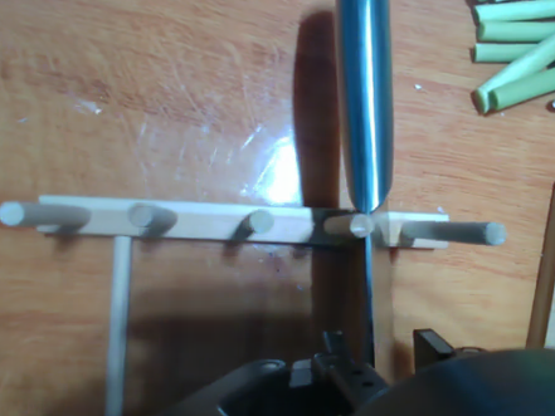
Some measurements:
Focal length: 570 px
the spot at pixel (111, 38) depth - 0.31 m
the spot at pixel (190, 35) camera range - 0.32 m
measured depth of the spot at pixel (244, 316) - 0.31 m
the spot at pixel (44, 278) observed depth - 0.30 m
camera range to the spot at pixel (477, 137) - 0.33 m
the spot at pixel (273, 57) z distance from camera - 0.32 m
